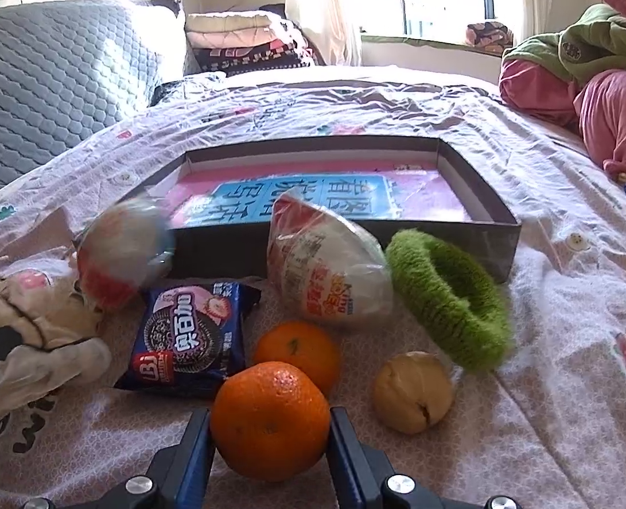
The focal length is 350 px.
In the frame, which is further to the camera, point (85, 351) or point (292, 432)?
point (85, 351)

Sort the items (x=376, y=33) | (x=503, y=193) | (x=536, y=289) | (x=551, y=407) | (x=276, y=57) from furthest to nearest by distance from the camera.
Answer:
(x=376, y=33), (x=276, y=57), (x=503, y=193), (x=536, y=289), (x=551, y=407)

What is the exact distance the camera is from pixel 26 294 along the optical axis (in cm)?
13.3

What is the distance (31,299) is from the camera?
0.133 meters

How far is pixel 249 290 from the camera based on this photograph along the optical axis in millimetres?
182

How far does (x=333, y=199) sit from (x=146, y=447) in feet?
0.767

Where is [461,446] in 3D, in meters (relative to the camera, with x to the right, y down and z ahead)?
(0.061, 0.071, 0.115)

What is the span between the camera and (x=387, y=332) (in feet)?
0.561

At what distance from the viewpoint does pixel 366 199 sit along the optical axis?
295 millimetres

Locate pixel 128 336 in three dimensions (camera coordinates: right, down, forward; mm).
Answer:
(-106, 44, 178)

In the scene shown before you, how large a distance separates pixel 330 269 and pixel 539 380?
0.112m

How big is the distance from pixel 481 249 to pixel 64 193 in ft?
1.631

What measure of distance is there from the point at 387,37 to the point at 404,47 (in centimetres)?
15.9

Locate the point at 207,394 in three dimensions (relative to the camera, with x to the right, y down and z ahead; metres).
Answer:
(-0.046, 0.061, 0.141)

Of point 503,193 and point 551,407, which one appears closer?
point 551,407

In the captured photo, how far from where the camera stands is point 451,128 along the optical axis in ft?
1.780

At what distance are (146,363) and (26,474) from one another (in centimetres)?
8.7

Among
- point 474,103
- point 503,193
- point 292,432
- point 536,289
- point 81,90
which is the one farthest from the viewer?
point 81,90

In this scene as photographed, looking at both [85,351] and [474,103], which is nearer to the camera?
[85,351]

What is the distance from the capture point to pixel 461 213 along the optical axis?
0.844 feet

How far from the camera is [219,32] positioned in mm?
1648

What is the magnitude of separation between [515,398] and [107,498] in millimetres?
158

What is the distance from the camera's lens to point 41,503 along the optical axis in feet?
0.152
